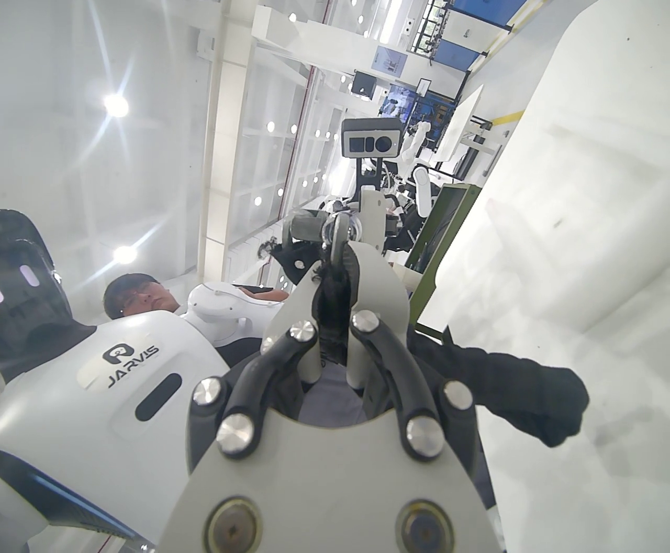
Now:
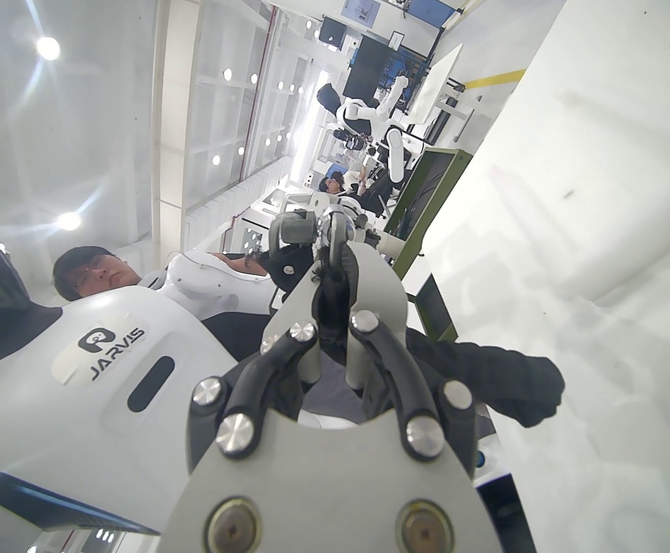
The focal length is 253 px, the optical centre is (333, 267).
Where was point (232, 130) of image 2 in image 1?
[273, 174]
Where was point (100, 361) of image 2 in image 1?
[118, 372]
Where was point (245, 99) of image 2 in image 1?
[285, 147]
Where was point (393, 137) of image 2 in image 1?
[420, 175]
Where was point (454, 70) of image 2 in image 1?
[477, 110]
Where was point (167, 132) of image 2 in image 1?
[216, 178]
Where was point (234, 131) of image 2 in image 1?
[275, 175]
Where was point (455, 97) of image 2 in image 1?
[480, 134]
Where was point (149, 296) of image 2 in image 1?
[170, 319]
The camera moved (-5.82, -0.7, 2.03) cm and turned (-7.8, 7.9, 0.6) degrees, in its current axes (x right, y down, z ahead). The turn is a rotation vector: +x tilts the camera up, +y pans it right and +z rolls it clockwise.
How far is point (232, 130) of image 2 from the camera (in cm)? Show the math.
Match in image 1: (273, 174)
Lens distortion: small
Without the rotation = (273, 174) rotated by (7.8, -7.9, -0.6) degrees = (228, 128)
Disparity in x = 228 - 232 = -4 px, too small to triangulate
Depth ≈ 505.1 cm
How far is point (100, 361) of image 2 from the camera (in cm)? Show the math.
Match in image 1: (118, 372)
Lens distortion: too large to triangulate
Depth ≈ 25.9 cm
